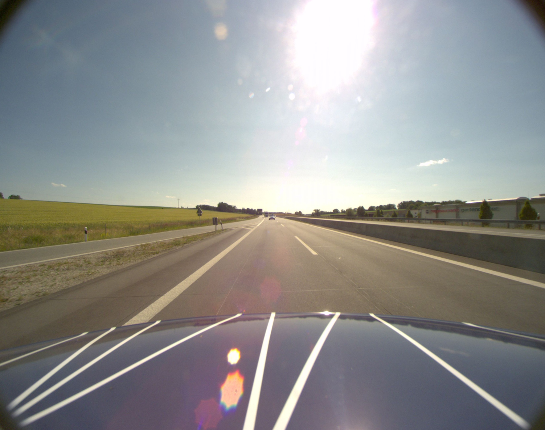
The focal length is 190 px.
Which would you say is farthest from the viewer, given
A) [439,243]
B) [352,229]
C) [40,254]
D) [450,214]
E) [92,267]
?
[450,214]

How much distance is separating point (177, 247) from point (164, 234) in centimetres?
1027

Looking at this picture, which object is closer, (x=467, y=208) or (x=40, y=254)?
(x=40, y=254)

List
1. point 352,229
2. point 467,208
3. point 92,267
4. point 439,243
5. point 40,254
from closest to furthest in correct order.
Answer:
point 92,267, point 439,243, point 40,254, point 352,229, point 467,208

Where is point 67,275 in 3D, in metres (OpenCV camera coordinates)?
(-6.25, 1.78, 5.81)

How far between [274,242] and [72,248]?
450 inches

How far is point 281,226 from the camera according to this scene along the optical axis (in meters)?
25.2

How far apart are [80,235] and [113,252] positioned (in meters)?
15.0

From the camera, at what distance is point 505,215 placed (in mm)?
50876

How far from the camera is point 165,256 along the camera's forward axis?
8.21m

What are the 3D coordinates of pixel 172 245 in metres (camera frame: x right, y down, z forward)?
(-5.66, 1.59, 10.68)

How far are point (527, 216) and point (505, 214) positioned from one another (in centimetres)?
1505

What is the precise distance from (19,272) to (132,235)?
1454cm

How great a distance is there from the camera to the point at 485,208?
47.2 meters

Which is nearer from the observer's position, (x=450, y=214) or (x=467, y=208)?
(x=467, y=208)

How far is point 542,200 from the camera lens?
43623 mm

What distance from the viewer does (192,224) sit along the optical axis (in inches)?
1199

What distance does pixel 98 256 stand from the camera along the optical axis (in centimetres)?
843

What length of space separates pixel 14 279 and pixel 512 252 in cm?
1362

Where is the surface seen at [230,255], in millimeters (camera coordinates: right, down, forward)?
(-1822, 1615, 8017)

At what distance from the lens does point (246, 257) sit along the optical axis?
7526mm

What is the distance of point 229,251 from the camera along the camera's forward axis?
29.7ft

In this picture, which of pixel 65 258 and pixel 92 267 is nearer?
pixel 92 267
